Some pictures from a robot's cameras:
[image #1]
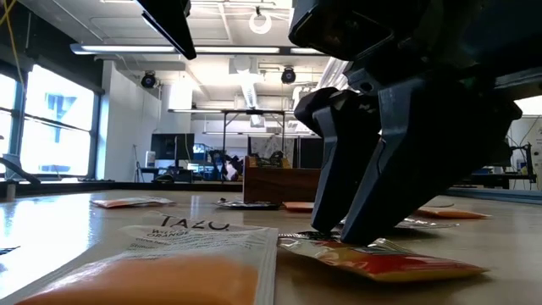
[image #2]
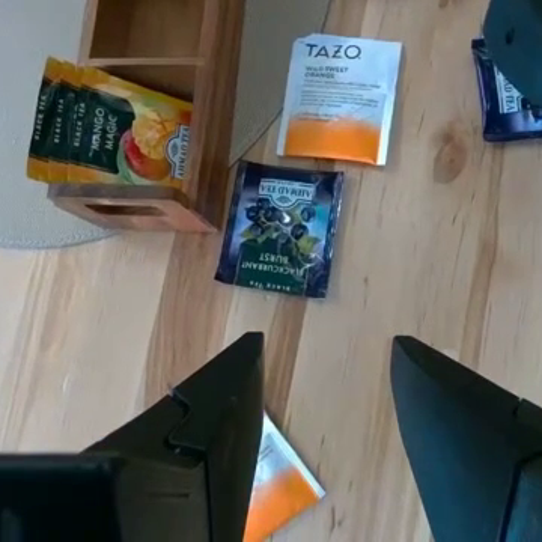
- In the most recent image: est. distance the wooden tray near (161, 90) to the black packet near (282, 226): 10.2 cm
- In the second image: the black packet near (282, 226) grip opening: 6.4 cm
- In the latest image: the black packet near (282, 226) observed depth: 29.1 cm
